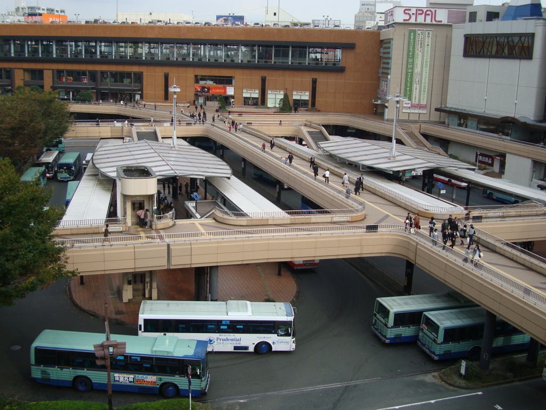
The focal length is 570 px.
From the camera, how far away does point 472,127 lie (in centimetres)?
6531

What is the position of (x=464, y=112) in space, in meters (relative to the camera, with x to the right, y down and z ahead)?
(21.81, -10.51, 65.44)

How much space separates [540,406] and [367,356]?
7.25m

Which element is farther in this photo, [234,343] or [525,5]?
[525,5]

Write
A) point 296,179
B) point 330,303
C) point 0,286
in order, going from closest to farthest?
point 0,286 < point 330,303 < point 296,179

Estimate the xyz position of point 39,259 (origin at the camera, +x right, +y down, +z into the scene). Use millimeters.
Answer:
(-8938, 2071, 21922)

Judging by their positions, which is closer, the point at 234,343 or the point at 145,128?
the point at 234,343

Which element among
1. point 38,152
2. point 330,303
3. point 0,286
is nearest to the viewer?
point 0,286

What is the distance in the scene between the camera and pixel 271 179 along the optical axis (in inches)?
2296

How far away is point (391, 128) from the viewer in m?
69.9

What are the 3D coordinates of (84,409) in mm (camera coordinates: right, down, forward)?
(-6446, 6965, 19562)

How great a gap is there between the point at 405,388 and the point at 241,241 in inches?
386

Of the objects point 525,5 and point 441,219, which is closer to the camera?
point 441,219

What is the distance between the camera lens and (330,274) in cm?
3616

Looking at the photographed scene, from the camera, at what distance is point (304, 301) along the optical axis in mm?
31781

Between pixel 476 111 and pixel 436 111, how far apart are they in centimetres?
927

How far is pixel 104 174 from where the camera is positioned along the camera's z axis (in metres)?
39.8

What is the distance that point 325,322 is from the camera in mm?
29328

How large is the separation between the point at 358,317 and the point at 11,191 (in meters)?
17.8

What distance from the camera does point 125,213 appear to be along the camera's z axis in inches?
1165

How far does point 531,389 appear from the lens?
23812 mm

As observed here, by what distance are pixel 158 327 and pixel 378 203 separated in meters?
18.0

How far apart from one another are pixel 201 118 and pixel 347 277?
128ft
